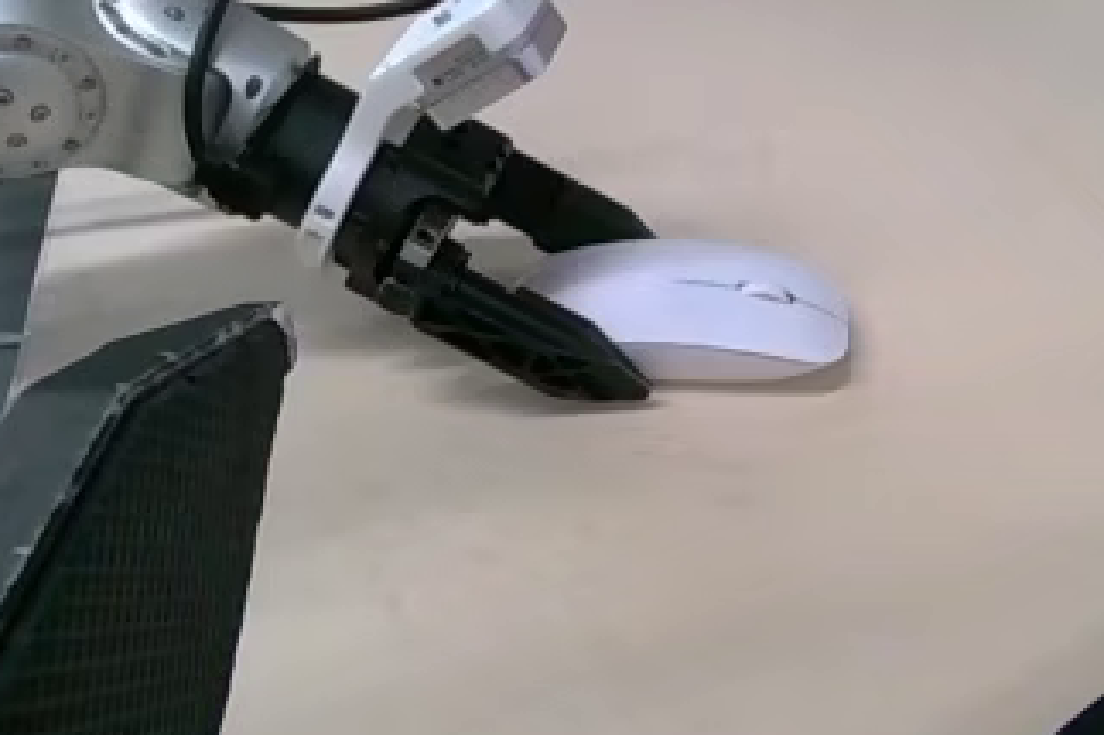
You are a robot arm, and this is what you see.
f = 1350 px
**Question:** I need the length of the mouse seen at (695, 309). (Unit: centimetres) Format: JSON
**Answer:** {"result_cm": 8.9}

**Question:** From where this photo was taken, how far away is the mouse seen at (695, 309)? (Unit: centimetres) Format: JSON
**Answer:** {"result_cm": 41.6}

